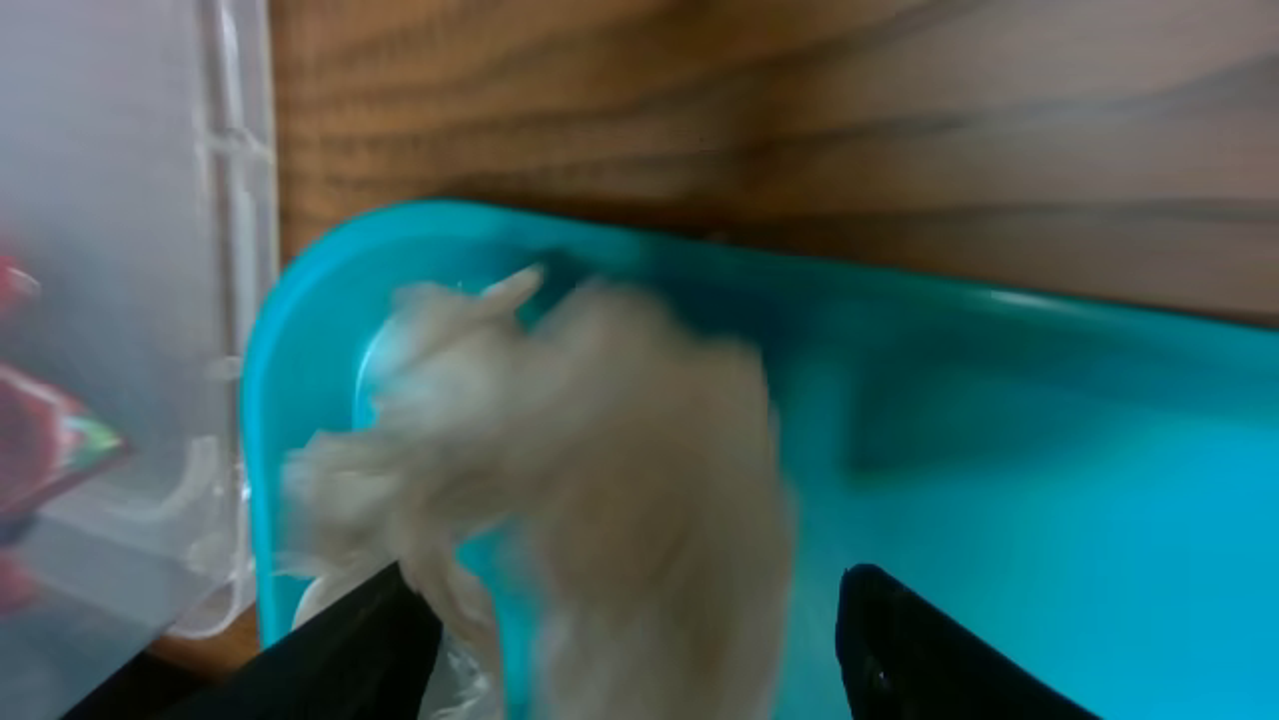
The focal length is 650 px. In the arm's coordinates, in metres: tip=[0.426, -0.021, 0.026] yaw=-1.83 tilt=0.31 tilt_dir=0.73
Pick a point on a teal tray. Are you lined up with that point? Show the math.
Teal tray: at (1032, 433)
Spot straight below the gripper: (635, 591)
Offset right in the picture ≈ 0.057 m
Offset up in the picture ≈ 0.019 m
Picture right, in the arm's axes = (cos(yaw), sin(yaw)) = (cos(-1.83), sin(-1.83)) = (-0.256, -0.967)
Picture up, in the arm's axes = (-sin(yaw), cos(yaw)) = (0.967, -0.256)
Move = offset right × picture right + offset up × picture up = 0.057 × (-0.256, -0.967) + 0.019 × (0.967, -0.256) = (0.004, -0.060) m
Goal = tip + move = (0.426, -0.021) + (0.004, -0.060) = (0.430, -0.081) m
Distance to move = √(0.004² + (-0.060)²) = 0.060 m
Lined up (within 0.02 m)? 0.060 ≥ 0.02, so no
